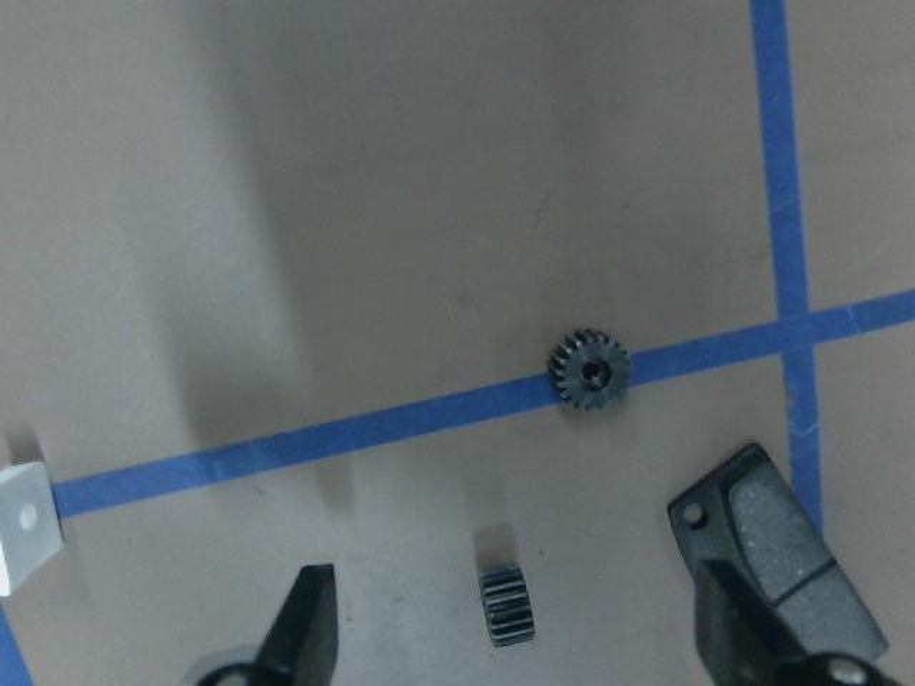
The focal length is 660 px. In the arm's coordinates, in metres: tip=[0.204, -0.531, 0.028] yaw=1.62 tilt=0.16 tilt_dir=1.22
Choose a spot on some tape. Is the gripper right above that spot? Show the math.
Tape: at (486, 408)
Spot straight below the gripper: (485, 518)
Error right in the image ≈ 0.001 m
Error up in the image ≈ 0.035 m
Image right, in the arm's axes = (cos(yaw), sin(yaw)) = (cos(1.62), sin(1.62)) = (-0.049, 0.999)
Image up, in the arm's axes = (-sin(yaw), cos(yaw)) = (-0.999, -0.049)
Move = error right × image right + error up × image up = 0.001 × (-0.049, 0.999) + 0.035 × (-0.999, -0.049) = (-0.035, -0.001) m
Target = tip + move = (0.204, -0.531) + (-0.035, -0.001) = (0.169, -0.532) m
Length of the move = √((-0.035)² + (-0.001)²) = 0.035 m
Lined up (within 0.02 m)? 0.035 ≥ 0.02, so no
